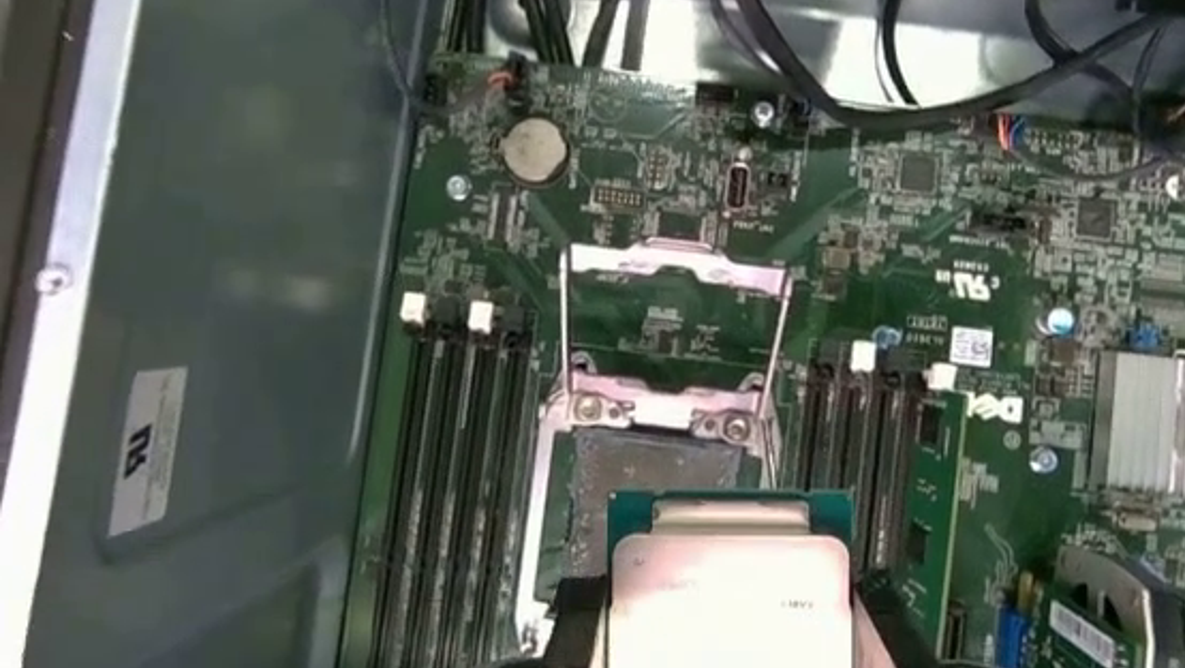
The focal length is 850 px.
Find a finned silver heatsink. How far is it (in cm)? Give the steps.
Pixel: (1177, 416)
Edges: (1167, 493), (1182, 357)
Size in pixels = √((1182 − 1167)² + (493 − 357)²) = 137 px
True size ≈ 4.1 cm
Distance from the camera = focal length × true size ÷ size in pixels = 850 × 4.1 ÷ 137 = 25.4 cm
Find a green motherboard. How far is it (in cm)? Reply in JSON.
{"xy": [929, 384], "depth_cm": 24.9}
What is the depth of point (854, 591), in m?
0.15
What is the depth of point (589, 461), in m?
0.26
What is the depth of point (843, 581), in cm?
14.9
